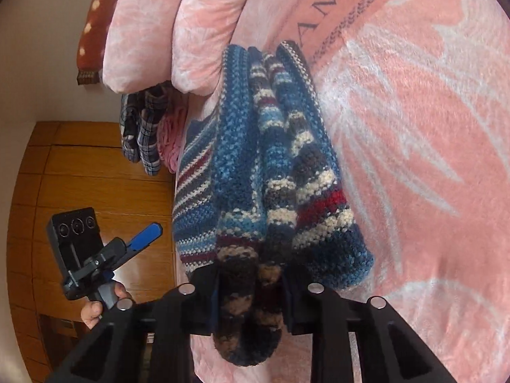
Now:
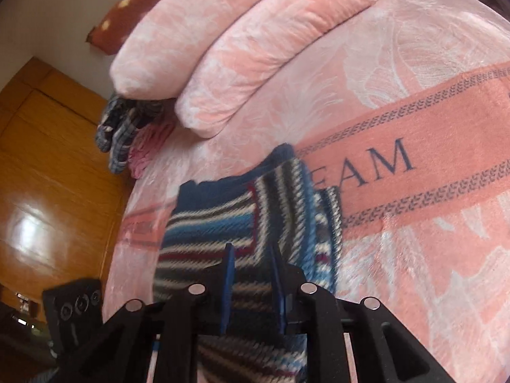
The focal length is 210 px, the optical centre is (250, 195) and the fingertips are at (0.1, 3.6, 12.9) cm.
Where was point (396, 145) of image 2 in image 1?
out of view
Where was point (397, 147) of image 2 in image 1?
out of view
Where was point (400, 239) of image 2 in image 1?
[364, 37]
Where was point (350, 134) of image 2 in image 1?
[296, 8]
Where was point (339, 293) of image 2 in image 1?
[333, 119]
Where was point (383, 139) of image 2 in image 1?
out of view
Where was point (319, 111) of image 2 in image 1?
[272, 12]
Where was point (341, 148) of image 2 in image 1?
[293, 20]
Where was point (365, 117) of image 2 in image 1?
out of view
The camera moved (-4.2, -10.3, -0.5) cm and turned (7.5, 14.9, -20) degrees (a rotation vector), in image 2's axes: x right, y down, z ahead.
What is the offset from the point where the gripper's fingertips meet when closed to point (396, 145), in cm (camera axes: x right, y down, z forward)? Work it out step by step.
Match in image 1: out of view, so can't triangulate
Depth by eye ≈ 17.0 cm
Right of the camera ≈ 14.8 cm
Down from the camera ≈ -5.0 cm
Offset = (right, down, depth) - fingertips = (14.8, -5.0, 17.0) - (0.1, 3.6, 12.9) = (14.7, -8.6, 4.1) cm
Would closing now pinch that exact spot? no
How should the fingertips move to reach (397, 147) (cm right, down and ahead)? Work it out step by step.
Match in image 1: out of view, so can't triangulate
Depth by eye ≈ 16.8 cm
Right of the camera ≈ 14.7 cm
Down from the camera ≈ -4.7 cm
Offset = (right, down, depth) - fingertips = (14.7, -4.7, 16.8) - (0.1, 3.6, 12.9) = (14.6, -8.3, 3.9) cm
Would closing now pinch that exact spot? no
